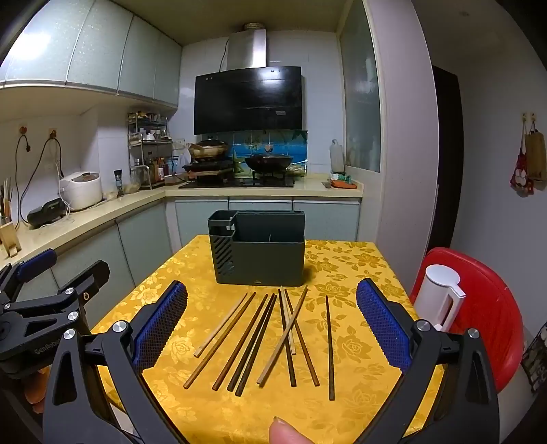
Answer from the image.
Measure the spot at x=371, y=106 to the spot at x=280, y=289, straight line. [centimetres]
That's roughly 97.0 cm.
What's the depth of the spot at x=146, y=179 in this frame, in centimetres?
Close to 131.4 cm.
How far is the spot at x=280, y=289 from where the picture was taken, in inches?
About 18.3 in from the camera.
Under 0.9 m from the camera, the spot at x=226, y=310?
yes
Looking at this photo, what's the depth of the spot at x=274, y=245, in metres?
0.446 m from the camera.
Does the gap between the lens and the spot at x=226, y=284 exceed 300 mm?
yes
